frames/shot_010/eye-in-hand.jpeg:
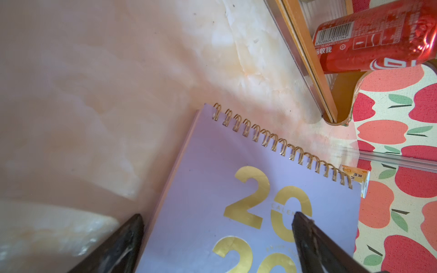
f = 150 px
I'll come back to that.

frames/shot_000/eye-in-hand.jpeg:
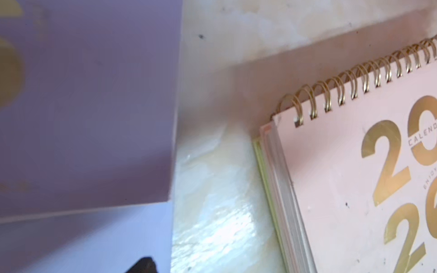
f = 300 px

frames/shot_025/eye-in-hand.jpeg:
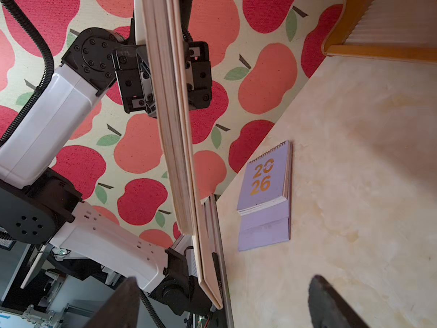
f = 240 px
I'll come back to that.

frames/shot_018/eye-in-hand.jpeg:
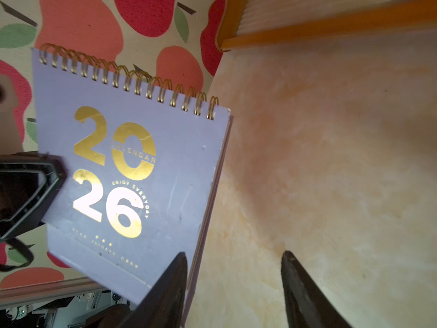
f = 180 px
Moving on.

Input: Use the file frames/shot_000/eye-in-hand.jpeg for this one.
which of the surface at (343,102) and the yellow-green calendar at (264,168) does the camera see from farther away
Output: the yellow-green calendar at (264,168)
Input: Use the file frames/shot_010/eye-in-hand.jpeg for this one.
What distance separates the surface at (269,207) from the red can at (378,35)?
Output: 202 millimetres
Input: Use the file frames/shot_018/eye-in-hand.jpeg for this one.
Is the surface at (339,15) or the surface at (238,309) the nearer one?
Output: the surface at (339,15)
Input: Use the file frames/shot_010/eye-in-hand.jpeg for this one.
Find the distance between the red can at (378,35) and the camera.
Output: 161 millimetres
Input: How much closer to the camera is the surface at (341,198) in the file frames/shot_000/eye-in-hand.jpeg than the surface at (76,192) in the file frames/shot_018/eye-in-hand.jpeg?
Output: 43 millimetres
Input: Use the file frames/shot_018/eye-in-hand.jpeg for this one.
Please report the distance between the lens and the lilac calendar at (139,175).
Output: 149 millimetres
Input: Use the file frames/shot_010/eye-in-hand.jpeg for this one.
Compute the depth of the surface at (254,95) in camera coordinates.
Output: 157 millimetres
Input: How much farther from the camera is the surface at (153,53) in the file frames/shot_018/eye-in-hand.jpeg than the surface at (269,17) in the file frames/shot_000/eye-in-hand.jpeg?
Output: 299 millimetres
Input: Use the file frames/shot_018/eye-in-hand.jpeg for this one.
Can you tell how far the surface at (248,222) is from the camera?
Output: 276 millimetres
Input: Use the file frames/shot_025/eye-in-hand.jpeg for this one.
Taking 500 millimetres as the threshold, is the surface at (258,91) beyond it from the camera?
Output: yes
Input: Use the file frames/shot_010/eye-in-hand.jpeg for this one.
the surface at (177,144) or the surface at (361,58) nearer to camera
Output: the surface at (177,144)
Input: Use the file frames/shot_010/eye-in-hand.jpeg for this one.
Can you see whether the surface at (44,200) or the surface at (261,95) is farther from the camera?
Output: the surface at (261,95)
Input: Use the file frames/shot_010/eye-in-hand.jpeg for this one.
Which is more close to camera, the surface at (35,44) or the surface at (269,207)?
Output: the surface at (35,44)
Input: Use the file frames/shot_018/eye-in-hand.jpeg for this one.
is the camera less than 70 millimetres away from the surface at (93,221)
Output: no
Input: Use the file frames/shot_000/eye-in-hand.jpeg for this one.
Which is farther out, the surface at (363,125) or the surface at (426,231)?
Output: the surface at (426,231)
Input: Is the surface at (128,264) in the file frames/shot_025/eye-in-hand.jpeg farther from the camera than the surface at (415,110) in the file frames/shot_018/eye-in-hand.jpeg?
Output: yes
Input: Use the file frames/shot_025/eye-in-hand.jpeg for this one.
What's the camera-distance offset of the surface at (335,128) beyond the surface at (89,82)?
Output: 166 millimetres
